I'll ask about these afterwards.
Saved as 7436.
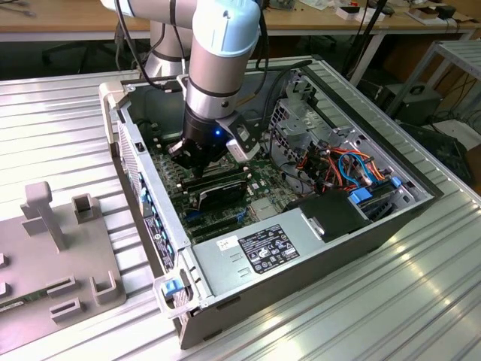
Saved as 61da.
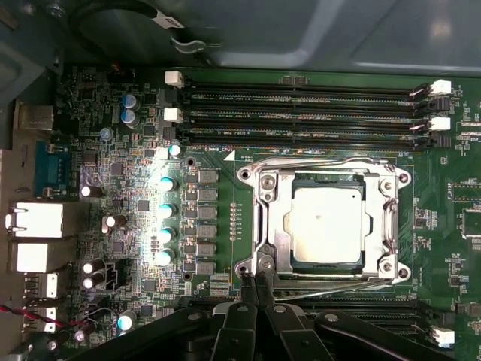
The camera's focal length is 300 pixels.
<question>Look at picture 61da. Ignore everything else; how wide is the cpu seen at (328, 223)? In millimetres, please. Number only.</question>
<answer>44</answer>
